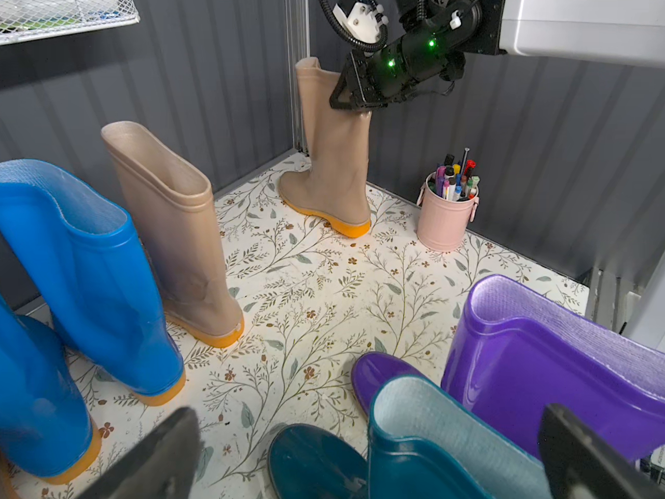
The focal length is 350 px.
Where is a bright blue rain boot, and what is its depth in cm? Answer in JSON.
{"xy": [71, 235], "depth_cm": 27.7}
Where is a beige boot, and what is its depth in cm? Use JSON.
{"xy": [164, 188], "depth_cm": 32.0}
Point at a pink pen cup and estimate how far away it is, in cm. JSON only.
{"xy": [444, 216], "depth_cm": 62.8}
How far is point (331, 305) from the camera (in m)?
0.565
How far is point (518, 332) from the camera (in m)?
0.252
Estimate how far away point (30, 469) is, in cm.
34.2
